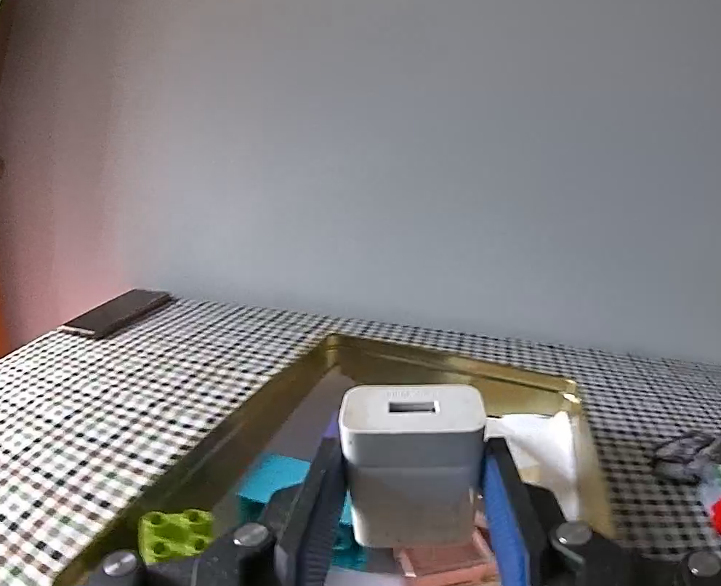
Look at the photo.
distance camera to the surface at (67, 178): 24 inches
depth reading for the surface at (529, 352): 19 inches
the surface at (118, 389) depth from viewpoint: 13 inches
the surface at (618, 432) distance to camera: 12 inches
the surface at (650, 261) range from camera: 19 inches
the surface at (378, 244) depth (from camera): 21 inches
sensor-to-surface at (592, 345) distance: 20 inches
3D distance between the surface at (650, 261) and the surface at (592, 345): 5 inches
